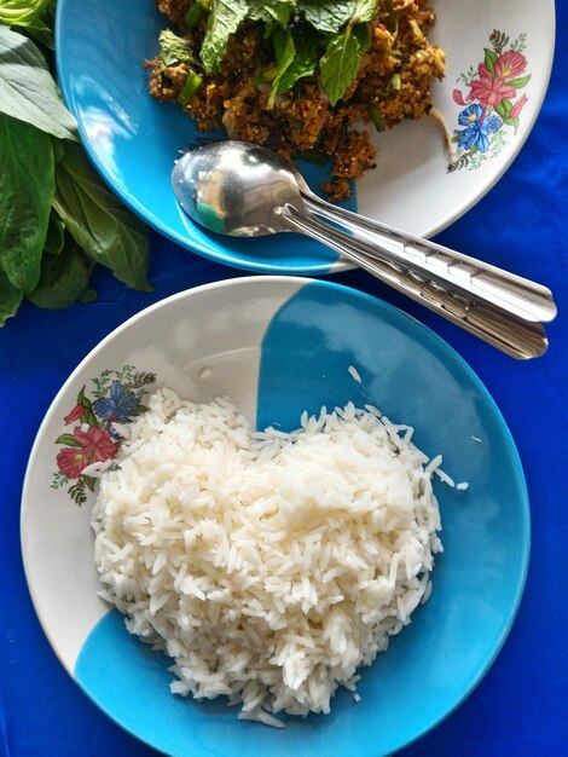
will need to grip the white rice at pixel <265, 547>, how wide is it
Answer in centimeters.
Just about 16 centimeters.
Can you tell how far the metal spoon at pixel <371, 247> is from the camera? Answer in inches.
Around 21 inches.
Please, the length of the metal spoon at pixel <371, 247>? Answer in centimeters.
19 centimeters, roughly.
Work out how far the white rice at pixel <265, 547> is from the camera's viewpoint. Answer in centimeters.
The depth is 53 centimeters.
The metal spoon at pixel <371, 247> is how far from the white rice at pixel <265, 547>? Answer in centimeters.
About 15 centimeters.
